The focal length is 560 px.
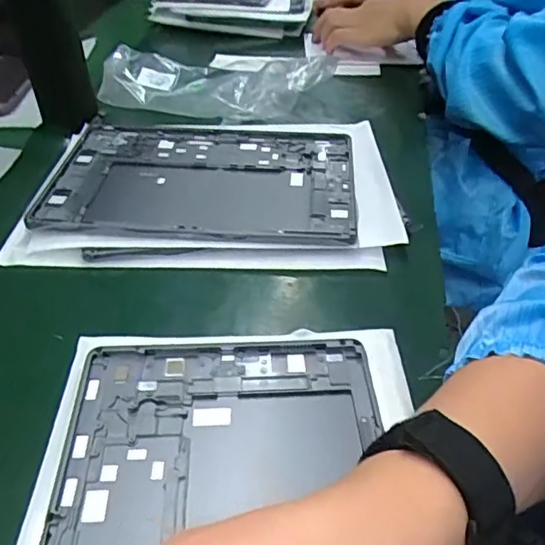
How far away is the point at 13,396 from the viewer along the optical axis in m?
0.334

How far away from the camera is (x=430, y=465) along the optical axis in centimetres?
20.5

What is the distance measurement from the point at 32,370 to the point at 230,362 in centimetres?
12.4

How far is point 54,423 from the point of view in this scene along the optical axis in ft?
1.011

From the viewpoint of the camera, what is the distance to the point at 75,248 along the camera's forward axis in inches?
16.54

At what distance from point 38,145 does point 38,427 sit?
349mm

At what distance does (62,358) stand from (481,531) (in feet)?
0.840

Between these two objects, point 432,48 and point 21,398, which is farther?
point 432,48

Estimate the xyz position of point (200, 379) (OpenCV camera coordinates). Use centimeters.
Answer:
(-4.3, 6.3, 32.9)

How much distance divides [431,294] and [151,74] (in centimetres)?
43.1

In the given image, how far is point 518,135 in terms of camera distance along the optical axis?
1.766 feet

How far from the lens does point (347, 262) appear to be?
1.351ft

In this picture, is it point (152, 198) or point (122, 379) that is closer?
point (122, 379)

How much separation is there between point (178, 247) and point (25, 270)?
11.4 cm

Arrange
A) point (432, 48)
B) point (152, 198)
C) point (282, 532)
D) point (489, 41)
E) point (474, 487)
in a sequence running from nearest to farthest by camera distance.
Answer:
point (282, 532) → point (474, 487) → point (152, 198) → point (489, 41) → point (432, 48)

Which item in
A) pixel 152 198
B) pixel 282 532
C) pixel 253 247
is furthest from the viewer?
pixel 152 198

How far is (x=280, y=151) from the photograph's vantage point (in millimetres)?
532

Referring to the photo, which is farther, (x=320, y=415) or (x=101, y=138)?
(x=101, y=138)

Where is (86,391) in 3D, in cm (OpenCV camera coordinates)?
(-10.7, 6.9, 32.3)

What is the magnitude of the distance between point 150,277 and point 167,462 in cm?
15.7

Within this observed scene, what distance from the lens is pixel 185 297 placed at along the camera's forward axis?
393mm

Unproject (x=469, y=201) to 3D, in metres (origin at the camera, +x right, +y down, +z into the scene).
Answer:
(0.260, -0.094, 0.741)

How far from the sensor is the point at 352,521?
18.7cm
